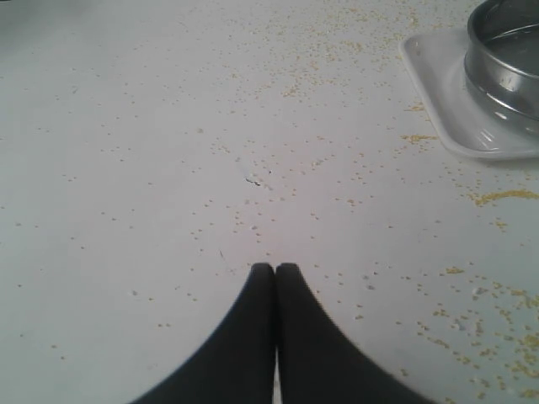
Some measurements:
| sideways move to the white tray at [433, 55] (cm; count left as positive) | -16 |
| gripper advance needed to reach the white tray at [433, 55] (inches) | 13 |
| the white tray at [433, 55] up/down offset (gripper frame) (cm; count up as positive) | 5 |
